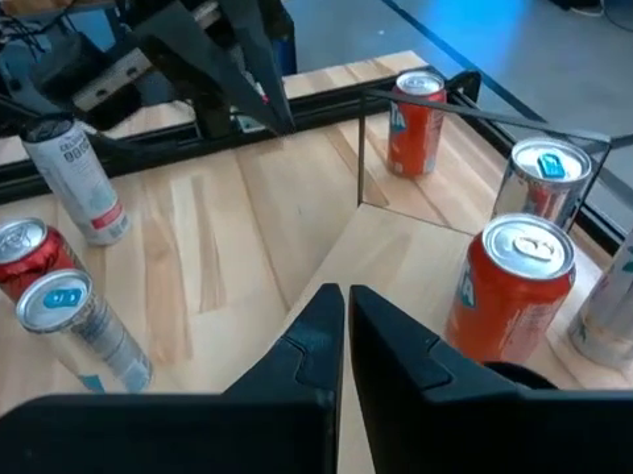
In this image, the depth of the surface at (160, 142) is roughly 665 millimetres.
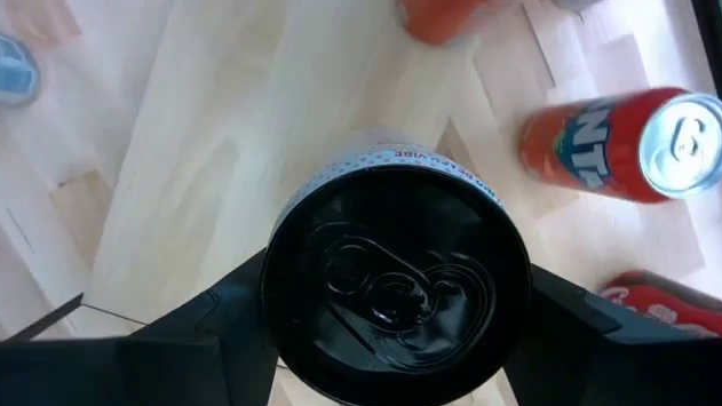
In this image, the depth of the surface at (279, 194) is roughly 258 millimetres.
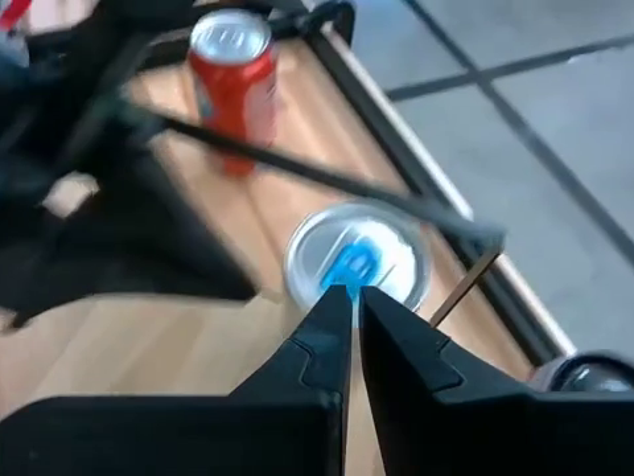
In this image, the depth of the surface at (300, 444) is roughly 36 millimetres.
